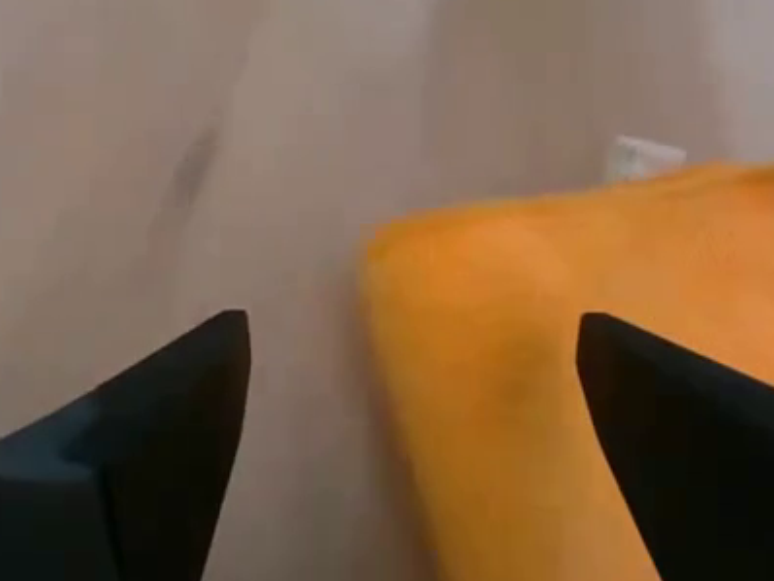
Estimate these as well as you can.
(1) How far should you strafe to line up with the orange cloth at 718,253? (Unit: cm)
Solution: right 8.5
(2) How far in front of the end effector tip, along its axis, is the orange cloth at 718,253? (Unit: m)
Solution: 0.053
